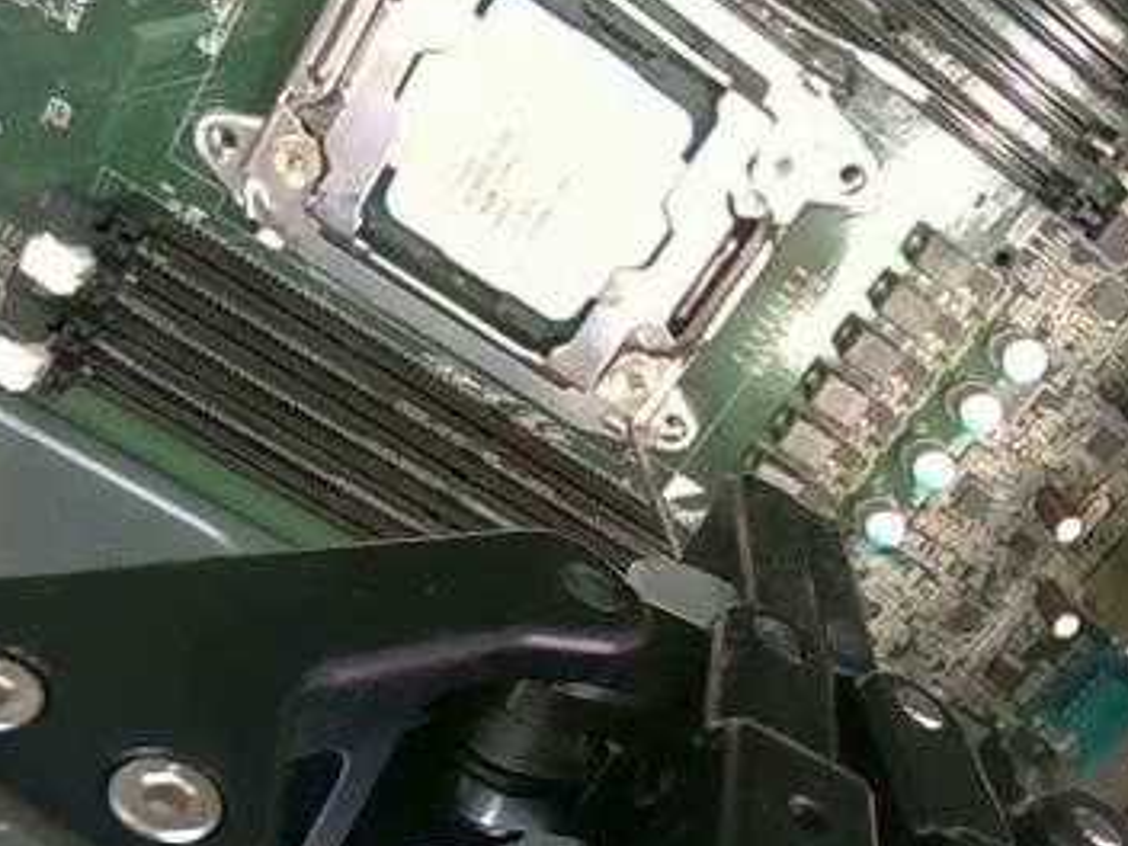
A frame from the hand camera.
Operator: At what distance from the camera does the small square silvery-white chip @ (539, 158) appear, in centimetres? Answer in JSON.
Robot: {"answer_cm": 21.6}
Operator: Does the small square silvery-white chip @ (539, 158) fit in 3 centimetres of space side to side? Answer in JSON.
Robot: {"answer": false}
